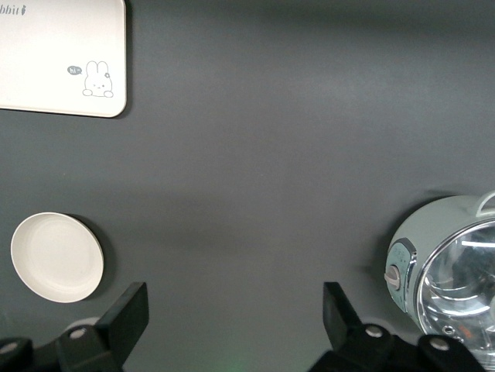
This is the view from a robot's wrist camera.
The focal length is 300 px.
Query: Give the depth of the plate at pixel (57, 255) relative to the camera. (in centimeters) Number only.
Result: 62.9
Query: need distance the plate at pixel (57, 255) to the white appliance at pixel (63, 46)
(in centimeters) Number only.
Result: 41.4
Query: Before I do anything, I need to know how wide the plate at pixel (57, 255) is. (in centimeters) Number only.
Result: 20.0
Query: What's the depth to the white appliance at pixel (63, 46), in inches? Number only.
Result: 21.1
